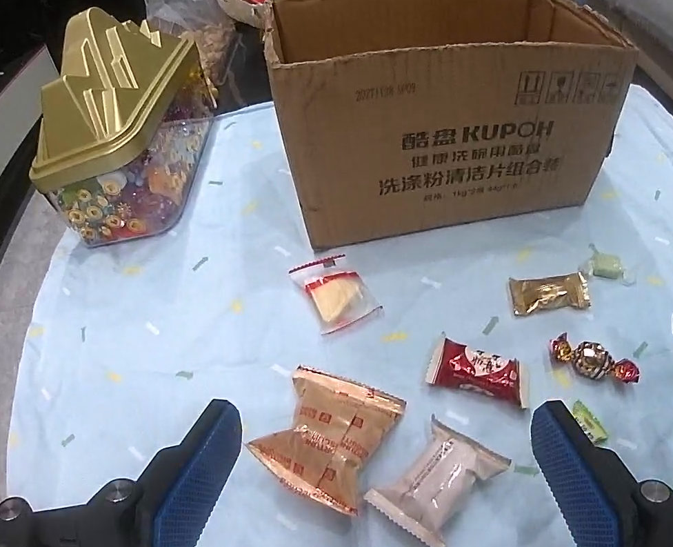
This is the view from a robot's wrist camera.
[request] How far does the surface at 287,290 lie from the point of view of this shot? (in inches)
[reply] 11.9 inches
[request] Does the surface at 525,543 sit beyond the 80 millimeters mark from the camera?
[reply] Yep
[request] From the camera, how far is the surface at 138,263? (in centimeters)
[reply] 34.1 centimeters
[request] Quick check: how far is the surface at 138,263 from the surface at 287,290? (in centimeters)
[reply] 14.5 centimeters
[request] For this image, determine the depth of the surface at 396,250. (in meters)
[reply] 0.311 meters
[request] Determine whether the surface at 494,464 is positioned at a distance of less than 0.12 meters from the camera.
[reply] Nope
